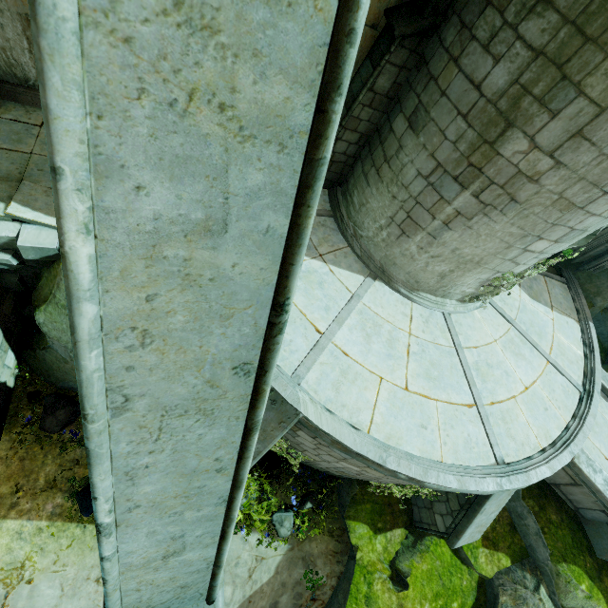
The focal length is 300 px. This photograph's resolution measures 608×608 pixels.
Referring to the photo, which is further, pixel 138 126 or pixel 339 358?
pixel 339 358

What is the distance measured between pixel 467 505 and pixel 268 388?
25.8ft

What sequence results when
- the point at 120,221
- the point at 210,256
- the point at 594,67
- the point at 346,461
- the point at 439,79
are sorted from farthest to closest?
the point at 346,461 > the point at 439,79 > the point at 594,67 > the point at 210,256 > the point at 120,221

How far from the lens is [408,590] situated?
716 centimetres

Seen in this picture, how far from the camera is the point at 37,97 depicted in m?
6.26

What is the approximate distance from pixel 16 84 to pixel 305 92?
865cm

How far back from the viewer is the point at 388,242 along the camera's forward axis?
748cm

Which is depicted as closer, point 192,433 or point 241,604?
point 192,433

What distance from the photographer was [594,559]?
7.77 metres

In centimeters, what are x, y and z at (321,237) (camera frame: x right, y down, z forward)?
(45, -172, 782)

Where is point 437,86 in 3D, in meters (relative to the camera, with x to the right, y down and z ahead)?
(2.43, -3.96, 5.54)

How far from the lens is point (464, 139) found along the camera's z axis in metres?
5.40

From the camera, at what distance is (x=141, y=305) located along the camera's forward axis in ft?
3.70

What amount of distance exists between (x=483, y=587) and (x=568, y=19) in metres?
11.6

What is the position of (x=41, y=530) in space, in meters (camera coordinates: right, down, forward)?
(-5.27, 4.55, 6.10)

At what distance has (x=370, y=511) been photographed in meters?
7.84

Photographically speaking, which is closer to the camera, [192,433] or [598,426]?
[192,433]

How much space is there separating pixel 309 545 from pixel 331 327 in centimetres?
590

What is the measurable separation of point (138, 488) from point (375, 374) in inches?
216

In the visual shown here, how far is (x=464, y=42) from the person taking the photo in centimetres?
504

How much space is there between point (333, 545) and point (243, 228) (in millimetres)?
9317

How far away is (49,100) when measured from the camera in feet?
2.48

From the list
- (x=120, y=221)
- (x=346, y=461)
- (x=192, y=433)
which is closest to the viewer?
(x=120, y=221)
